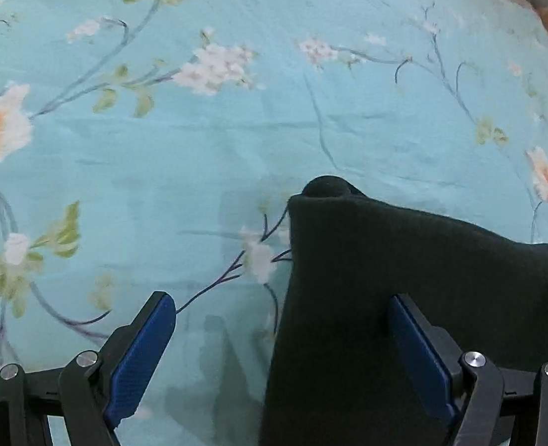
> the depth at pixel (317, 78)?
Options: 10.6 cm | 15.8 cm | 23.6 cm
23.6 cm
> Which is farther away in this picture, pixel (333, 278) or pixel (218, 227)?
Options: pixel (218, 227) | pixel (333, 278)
pixel (218, 227)
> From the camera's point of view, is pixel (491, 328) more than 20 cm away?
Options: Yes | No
No
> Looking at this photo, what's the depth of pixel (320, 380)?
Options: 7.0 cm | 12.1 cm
12.1 cm
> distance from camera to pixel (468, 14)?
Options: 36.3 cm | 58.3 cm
36.3 cm
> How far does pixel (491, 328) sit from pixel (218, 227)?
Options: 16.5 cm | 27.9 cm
16.5 cm
